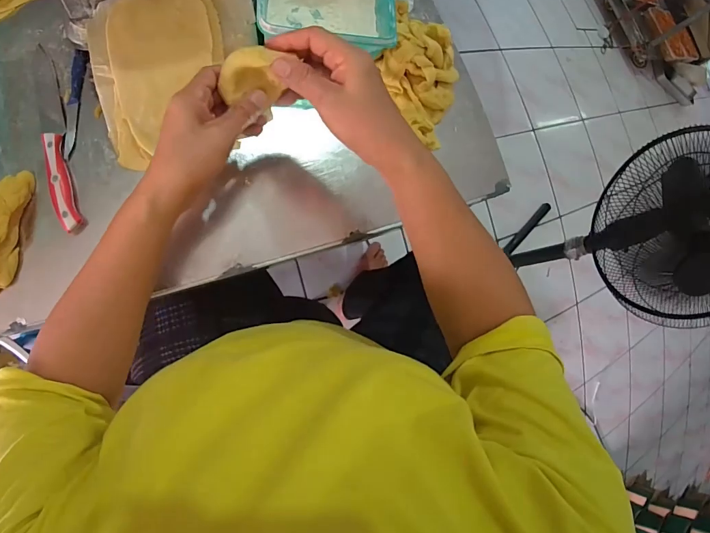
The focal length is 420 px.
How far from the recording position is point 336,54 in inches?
10.70

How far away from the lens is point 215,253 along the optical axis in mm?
407

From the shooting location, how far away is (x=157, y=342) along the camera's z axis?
465 mm

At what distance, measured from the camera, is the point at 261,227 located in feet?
1.38

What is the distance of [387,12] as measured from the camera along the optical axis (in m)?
0.38

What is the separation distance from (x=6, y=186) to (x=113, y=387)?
24.3 centimetres

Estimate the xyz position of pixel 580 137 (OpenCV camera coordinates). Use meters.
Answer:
(0.883, -0.442, 1.368)

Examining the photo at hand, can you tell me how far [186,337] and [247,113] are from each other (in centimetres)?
29.3

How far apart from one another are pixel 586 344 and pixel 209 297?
4.481 feet

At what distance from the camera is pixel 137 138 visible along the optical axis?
362mm

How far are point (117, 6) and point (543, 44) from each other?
61.73 inches

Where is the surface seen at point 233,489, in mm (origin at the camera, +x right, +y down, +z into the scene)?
(-53, 110, 179)

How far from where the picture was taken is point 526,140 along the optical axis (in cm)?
130.7

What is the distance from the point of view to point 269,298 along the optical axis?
22.38 inches

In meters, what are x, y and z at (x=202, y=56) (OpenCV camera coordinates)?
(-0.140, -0.205, 0.350)

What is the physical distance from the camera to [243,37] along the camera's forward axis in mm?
369

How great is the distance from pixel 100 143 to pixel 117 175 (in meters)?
0.04
